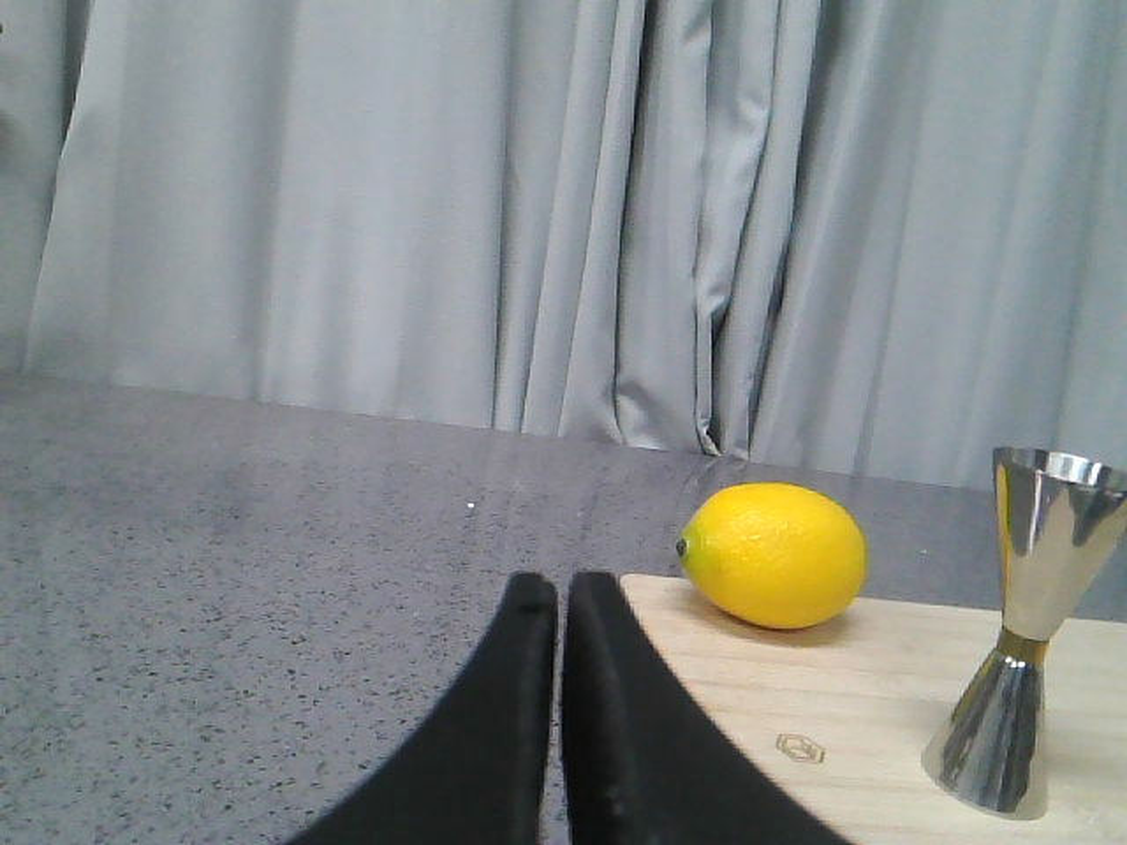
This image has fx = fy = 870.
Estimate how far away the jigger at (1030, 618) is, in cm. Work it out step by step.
Actual span ≈ 12.4 cm
Endpoints: (986, 808), (1068, 455)
Span in pixels = √((1068 − 986)² + (808 − 455)²) = 362 px
Depth = focal length × actual span ÷ span in pixels = 870 × 12.4 ÷ 362 = 29.8 cm
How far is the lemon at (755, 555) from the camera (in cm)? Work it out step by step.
Actual span ≈ 8.3 cm
Endpoints: (680, 555), (865, 555)
Span in pixels = 865 − 680 = 185 px
Depth = focal length × actual span ÷ span in pixels = 870 × 8.3 ÷ 185 = 39.0 cm
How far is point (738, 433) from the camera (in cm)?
77.8
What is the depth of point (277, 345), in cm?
73.7
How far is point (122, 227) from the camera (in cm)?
67.7
